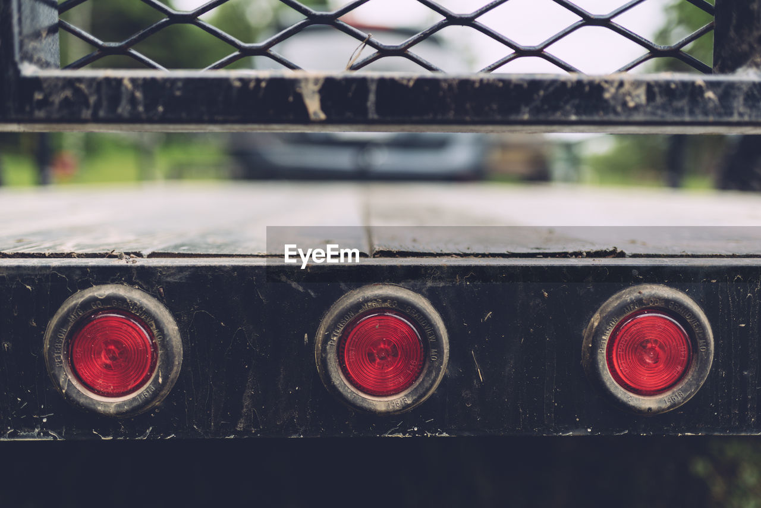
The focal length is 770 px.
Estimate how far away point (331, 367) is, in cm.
43.3
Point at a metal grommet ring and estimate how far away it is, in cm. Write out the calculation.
Pixel: (125, 307)
Endpoints: (46, 330), (181, 364)
Size in pixels = √((181 - 46)² + (364 - 330)²) = 139 px
True size ≈ 7.7 cm
Depth = focal length · true size / size in pixels = 770 · 7.7 / 139 = 42.7 cm
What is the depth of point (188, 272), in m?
0.43
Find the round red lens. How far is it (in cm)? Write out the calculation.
Pixel: (113, 353)
Endpoints: (76, 328), (149, 378)
Size in pixels = √((149 - 76)² + (378 - 328)²) = 88 px
True size ≈ 5.0 cm
Depth = focal length · true size / size in pixels = 770 · 5.0 / 88 = 43.8 cm
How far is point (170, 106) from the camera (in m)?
0.42
